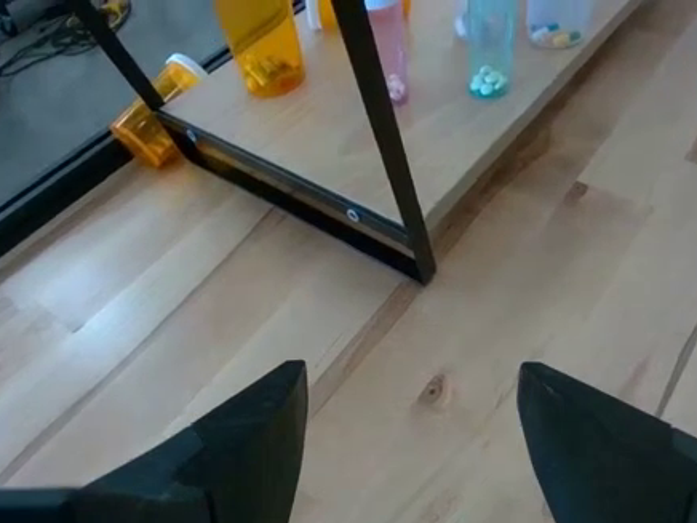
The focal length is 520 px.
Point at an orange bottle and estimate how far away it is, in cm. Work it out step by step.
Pixel: (269, 32)
Edge pixels: (232, 51), (296, 37)
Size in the image = sqrt((296 - 232)**2 + (51 - 37)**2) = 66 px
Physical size ~ 3.8 cm
Depth = focal length * physical size / size in the image = 520 * 3.8 / 66 = 29.9 cm
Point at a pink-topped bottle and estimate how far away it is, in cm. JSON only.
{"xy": [392, 24], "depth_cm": 26.2}
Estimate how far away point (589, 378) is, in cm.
22.6
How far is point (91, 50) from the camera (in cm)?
224.7
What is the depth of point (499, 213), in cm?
29.1
